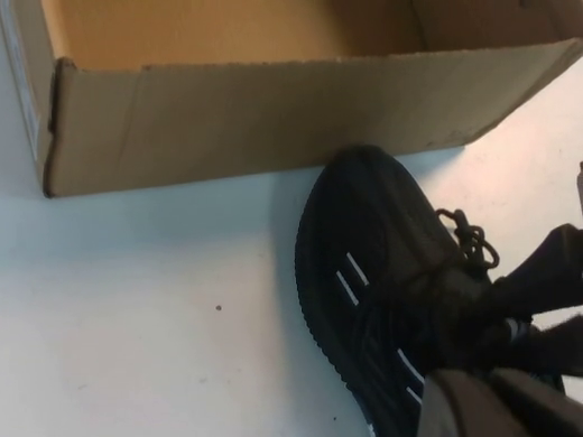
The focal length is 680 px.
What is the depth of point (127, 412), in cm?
37.0
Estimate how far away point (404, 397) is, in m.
0.369
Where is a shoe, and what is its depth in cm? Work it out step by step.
Pixel: (392, 286)
Edges: (334, 366), (504, 285)
Size in pixels = sqrt((504 - 334)^2 + (366 - 285)^2) = 188 px
Actual size: about 10.6 cm
Depth = focal length * actual size / size in pixels = 680 * 10.6 / 188 = 38.3 cm
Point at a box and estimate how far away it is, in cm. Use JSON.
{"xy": [146, 92], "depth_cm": 31.4}
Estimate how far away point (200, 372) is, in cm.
38.9
